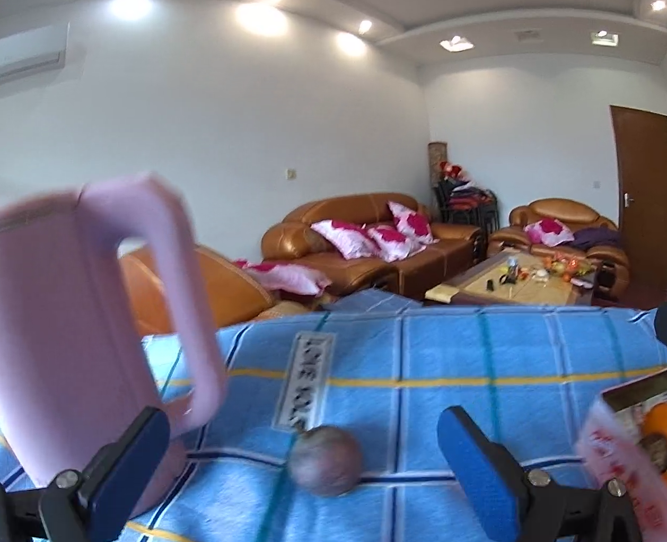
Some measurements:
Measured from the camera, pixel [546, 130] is 310cm away.
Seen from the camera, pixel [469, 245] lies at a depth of 296cm.
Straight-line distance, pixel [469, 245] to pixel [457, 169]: 134cm.
